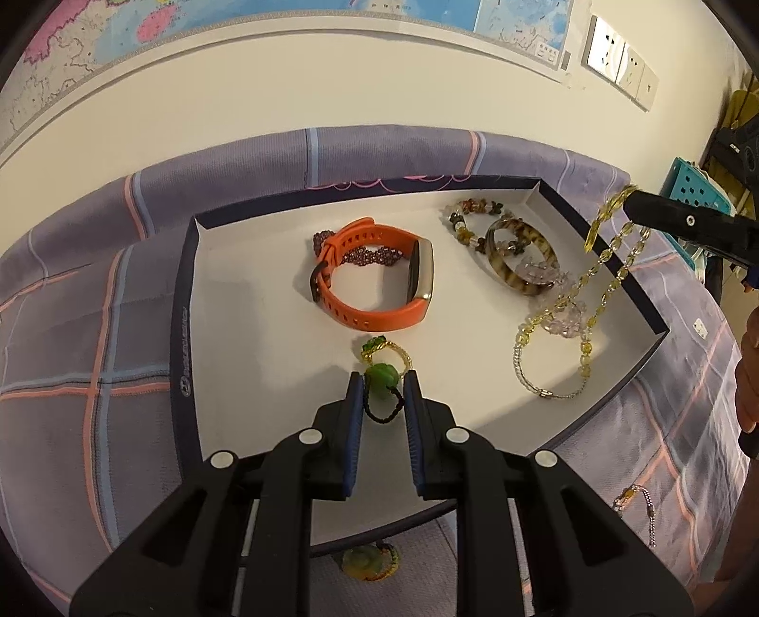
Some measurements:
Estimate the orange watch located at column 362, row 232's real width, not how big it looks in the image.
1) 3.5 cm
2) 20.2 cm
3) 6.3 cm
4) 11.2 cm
3)
